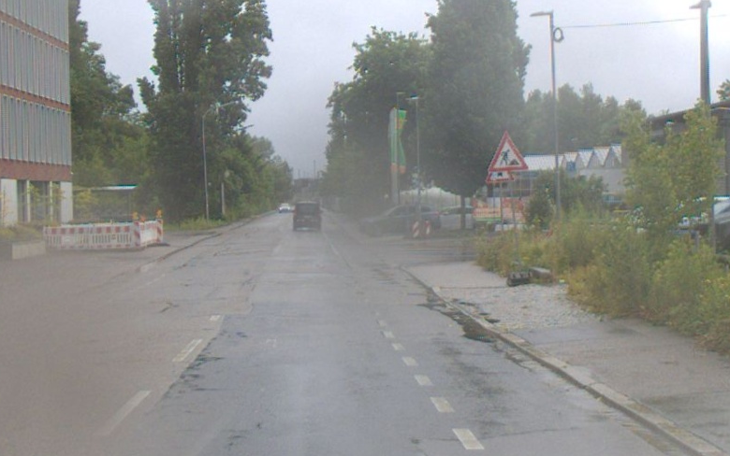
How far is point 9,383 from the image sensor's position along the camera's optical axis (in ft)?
51.7

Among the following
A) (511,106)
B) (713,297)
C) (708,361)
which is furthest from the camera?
(511,106)

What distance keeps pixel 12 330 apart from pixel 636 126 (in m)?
10.2

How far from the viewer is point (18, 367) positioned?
17.0 m

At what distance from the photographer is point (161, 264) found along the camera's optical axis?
7050 cm

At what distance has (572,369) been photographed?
15630mm

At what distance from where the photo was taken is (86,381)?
15.4 meters

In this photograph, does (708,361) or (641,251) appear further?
(641,251)

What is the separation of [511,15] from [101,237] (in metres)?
23.1

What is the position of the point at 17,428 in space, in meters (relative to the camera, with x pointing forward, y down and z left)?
(11.84, 1.50, 2.72)

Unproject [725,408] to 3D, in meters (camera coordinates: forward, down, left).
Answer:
(11.72, 1.33, -2.78)

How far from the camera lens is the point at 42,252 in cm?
6071

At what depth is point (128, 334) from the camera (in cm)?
2164

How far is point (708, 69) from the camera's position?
81.0ft

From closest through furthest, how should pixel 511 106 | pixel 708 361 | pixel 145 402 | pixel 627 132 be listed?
pixel 145 402 → pixel 708 361 → pixel 627 132 → pixel 511 106

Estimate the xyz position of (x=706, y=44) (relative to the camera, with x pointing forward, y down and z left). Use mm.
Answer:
(24516, -2845, -5527)

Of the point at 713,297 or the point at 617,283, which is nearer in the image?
the point at 713,297

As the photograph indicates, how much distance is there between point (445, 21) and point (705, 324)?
5904cm

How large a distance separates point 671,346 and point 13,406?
762 centimetres

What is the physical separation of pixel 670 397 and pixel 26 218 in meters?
67.3

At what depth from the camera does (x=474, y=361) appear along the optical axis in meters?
42.7

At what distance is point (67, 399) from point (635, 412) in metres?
5.12
